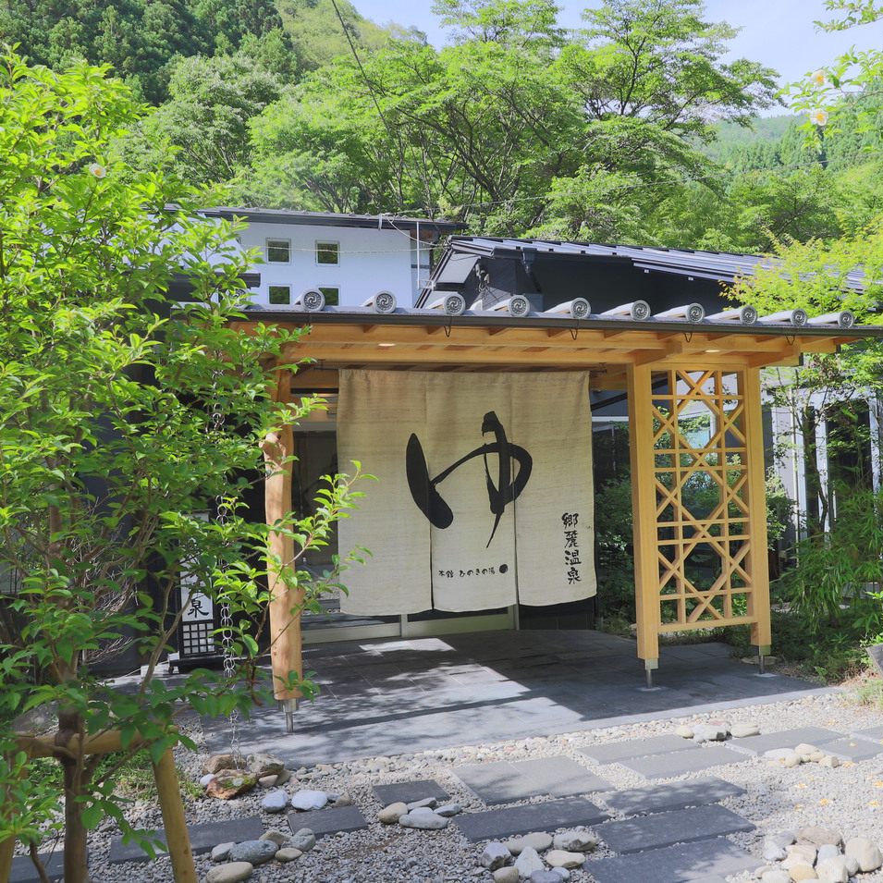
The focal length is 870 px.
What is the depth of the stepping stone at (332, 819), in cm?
423.8
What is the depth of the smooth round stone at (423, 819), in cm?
415.2
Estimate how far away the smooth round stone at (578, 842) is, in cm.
382.6
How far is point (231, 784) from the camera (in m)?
4.613
